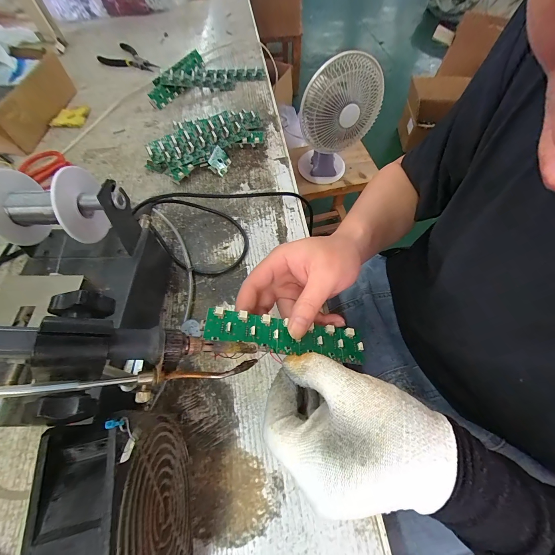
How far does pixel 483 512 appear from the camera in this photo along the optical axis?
0.151 m

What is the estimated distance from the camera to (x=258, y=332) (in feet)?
0.706

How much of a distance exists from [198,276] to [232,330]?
0.445ft

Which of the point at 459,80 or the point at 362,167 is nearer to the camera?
the point at 362,167

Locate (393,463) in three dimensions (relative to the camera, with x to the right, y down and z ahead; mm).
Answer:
(63, 101, 141)

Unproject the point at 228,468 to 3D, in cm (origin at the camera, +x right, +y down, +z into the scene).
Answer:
(-4.3, 17.0, 23.0)

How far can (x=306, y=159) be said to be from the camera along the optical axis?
2.731 feet

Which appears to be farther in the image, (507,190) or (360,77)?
(360,77)

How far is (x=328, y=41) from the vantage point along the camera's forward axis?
1970 millimetres

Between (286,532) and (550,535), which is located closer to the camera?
(550,535)

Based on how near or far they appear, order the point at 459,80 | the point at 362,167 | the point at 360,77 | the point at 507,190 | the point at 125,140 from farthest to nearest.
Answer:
the point at 459,80, the point at 362,167, the point at 360,77, the point at 125,140, the point at 507,190

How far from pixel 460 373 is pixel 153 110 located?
63.8 cm

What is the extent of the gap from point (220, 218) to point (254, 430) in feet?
0.856

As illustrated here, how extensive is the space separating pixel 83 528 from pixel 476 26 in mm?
2136

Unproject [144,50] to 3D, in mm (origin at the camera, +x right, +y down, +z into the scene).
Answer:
(-318, -544, 622)

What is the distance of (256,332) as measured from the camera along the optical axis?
0.214 m

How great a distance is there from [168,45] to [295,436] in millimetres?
832

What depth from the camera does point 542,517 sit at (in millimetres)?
150

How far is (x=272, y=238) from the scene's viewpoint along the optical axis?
0.345 meters

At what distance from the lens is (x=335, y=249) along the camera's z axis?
0.236 m

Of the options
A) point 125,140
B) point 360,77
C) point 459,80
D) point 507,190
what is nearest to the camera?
point 507,190

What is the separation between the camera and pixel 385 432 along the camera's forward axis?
14.8cm

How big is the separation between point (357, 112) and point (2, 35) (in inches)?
27.01
